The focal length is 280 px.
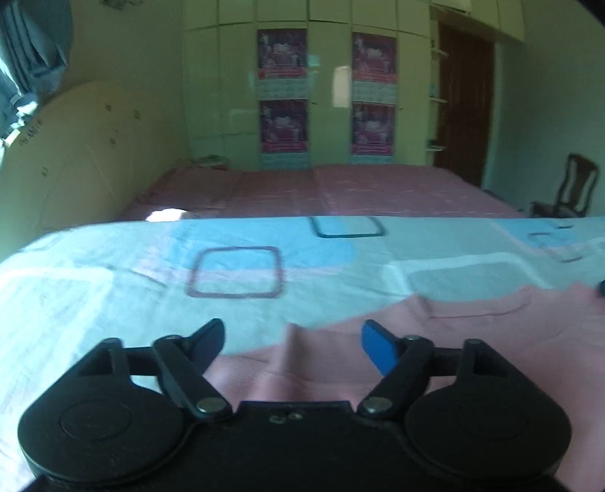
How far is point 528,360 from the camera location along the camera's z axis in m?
0.18

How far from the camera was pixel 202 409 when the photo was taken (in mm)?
54

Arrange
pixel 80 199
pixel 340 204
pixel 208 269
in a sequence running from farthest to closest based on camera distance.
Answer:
pixel 340 204, pixel 80 199, pixel 208 269

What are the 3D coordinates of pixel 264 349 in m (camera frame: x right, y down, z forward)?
(-0.030, 0.082, 0.213)

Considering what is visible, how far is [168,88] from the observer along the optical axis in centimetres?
157.4

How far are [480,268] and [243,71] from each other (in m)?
2.20

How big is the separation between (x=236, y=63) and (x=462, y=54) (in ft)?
7.92

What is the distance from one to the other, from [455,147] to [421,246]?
3.06 meters

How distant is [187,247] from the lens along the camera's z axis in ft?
1.17

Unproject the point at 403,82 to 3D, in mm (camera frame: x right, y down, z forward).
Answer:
(859, -1399, 2002)

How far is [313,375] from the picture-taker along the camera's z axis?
19.0 cm

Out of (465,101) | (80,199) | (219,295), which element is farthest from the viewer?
(465,101)

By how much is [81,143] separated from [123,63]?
0.59m

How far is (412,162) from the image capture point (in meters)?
2.36

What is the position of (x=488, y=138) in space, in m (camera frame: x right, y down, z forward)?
(2.266, -1.323, 2.709)

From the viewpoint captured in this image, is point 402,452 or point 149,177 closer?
point 402,452

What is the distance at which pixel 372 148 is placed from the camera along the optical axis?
2.27 meters

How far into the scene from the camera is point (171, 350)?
0.270 ft

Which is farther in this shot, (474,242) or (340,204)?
(340,204)

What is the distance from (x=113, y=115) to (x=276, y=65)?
1414 millimetres

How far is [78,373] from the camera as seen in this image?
0.06m

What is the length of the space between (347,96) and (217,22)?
1234 millimetres

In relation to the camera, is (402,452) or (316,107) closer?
(402,452)
